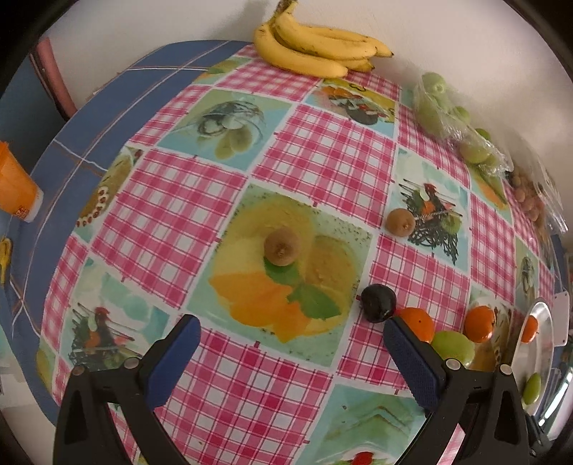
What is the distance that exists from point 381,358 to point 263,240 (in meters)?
0.131

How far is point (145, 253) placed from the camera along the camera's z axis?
152mm

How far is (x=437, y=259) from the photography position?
6.97 inches

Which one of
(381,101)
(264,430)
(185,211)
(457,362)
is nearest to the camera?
(457,362)

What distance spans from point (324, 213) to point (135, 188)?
0.182 metres

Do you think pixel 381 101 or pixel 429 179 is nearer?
pixel 429 179

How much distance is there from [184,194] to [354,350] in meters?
0.187

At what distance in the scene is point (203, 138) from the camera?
19.0 cm

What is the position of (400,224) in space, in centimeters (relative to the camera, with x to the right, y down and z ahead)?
(8.9, -2.2, 16.2)

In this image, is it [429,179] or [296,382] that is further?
[429,179]

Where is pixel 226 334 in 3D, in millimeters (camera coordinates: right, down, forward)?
(-45, 58, 142)

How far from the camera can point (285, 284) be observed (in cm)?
15.8

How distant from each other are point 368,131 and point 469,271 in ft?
0.630

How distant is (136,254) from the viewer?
151 millimetres

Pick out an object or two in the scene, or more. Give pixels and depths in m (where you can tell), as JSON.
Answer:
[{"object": "plum", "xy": [378, 308], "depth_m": 0.139}, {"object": "brown kiwi", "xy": [282, 247], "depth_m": 0.143}, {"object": "orange cup", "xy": [14, 190]}]

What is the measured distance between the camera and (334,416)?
0.426ft

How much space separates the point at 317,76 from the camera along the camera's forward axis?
0.813ft

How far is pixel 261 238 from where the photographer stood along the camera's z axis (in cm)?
16.6
